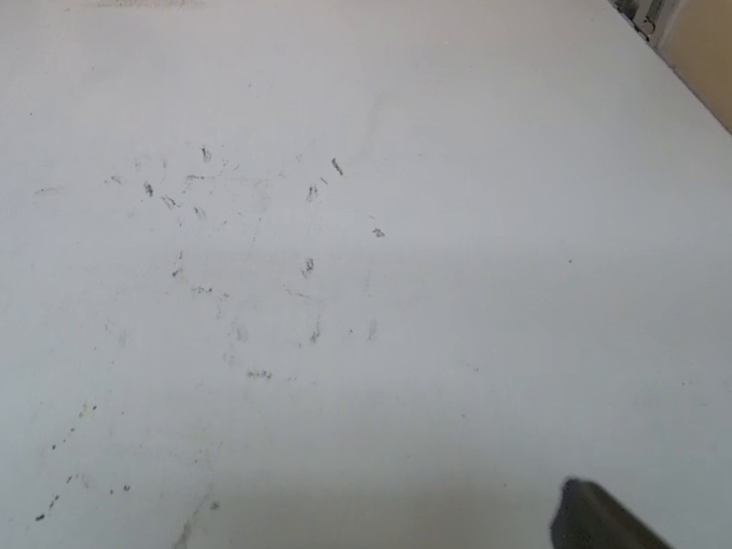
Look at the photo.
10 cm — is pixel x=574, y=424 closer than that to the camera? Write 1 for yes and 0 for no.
0
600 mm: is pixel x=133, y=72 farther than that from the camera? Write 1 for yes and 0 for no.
0
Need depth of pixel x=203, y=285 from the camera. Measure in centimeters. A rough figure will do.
The depth is 25 cm.
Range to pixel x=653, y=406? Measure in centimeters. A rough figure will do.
It's 24 cm away.
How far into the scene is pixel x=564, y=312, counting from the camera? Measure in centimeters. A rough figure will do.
Roughly 26 cm.
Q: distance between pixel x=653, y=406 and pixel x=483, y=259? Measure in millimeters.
That's roughly 79 mm.
